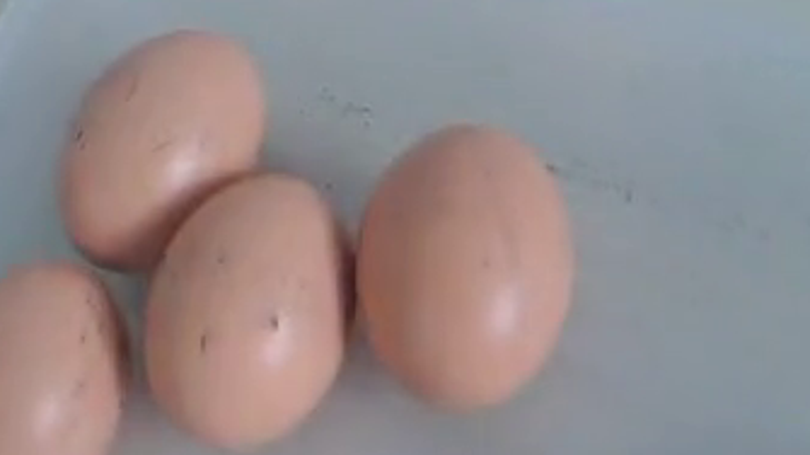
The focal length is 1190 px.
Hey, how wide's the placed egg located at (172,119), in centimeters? 3.3 centimeters.
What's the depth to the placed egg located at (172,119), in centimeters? 24.6 centimeters.
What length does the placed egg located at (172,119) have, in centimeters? 5.5 centimeters.
